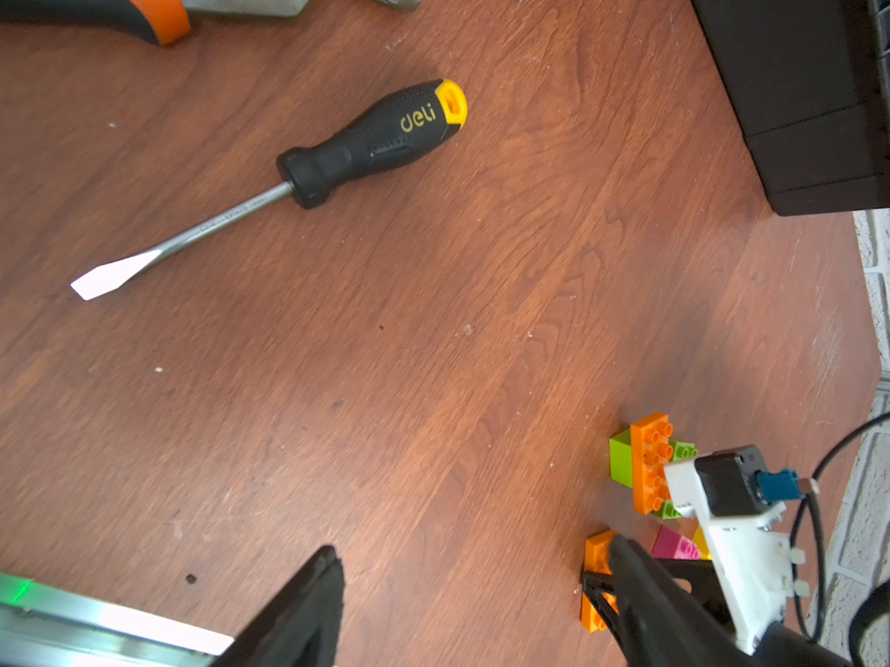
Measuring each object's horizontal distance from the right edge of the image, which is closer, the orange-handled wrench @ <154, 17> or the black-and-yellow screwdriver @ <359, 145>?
the black-and-yellow screwdriver
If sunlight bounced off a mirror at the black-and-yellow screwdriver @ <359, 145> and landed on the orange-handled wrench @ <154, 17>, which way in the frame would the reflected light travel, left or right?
left
